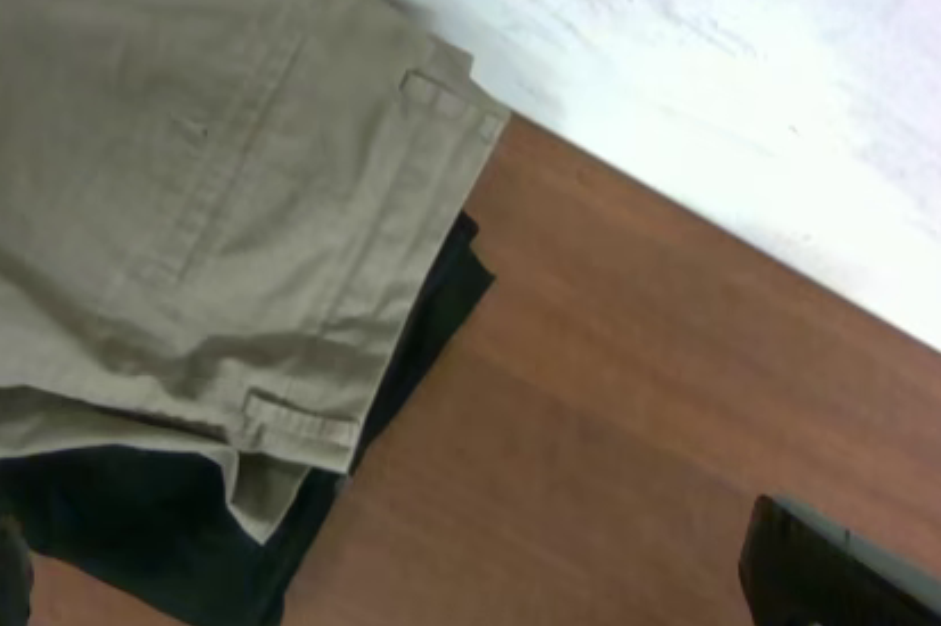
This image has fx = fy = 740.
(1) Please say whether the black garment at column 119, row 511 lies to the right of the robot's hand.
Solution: No
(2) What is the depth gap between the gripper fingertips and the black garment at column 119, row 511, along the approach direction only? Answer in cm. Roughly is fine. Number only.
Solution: 18
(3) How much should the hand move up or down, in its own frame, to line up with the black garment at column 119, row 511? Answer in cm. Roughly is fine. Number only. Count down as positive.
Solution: 17
